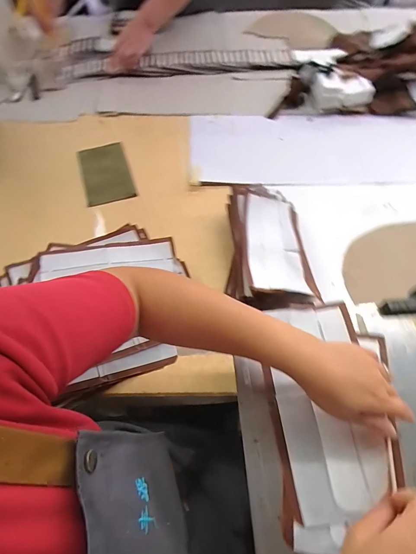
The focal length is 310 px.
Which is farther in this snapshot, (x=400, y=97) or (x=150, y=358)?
(x=400, y=97)

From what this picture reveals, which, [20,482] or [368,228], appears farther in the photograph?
[368,228]

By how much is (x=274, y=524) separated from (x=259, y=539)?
2.0cm

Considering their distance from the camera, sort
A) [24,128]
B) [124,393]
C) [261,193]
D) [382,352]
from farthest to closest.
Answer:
[24,128], [261,193], [124,393], [382,352]

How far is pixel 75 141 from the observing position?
77.5 centimetres

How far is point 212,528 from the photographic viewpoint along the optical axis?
42.4 centimetres

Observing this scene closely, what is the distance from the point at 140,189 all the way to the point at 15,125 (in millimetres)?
417

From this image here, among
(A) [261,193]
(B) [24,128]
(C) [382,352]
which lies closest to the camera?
(C) [382,352]

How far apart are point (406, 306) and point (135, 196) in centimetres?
55.3

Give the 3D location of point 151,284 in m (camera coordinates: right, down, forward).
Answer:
(-0.061, 0.008, 0.338)

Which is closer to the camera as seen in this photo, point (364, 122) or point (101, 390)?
point (101, 390)

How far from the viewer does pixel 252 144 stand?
862 millimetres

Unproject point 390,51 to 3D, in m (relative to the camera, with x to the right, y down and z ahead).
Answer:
(0.473, -0.586, 0.818)

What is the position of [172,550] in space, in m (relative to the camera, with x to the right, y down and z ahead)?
(-0.030, 0.229, 0.264)

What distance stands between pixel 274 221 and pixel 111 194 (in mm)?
363

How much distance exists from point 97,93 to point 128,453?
990 mm

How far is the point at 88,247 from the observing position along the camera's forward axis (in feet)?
1.82

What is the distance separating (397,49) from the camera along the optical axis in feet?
2.70

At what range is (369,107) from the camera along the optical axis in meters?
0.83

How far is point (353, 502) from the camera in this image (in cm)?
31.7

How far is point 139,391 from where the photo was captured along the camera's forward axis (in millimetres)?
488

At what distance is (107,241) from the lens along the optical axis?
0.57 meters

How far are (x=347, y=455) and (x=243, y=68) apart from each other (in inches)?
40.17
